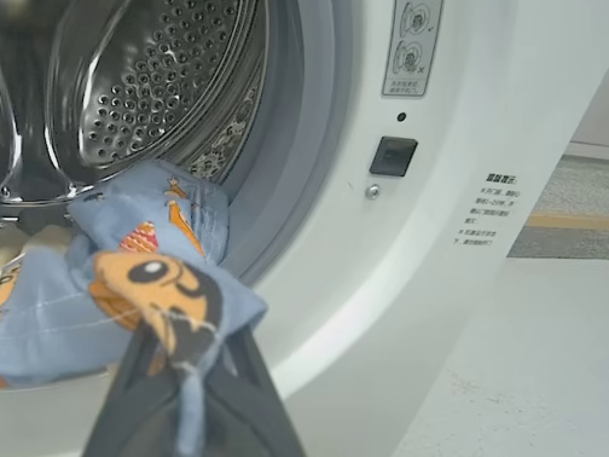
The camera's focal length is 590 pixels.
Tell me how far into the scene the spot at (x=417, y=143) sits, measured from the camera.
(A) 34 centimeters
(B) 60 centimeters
(A)

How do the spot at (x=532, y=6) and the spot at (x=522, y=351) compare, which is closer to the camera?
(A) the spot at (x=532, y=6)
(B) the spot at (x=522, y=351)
(A)

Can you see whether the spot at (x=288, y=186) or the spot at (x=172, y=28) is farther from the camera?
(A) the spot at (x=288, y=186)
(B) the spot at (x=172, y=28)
(B)

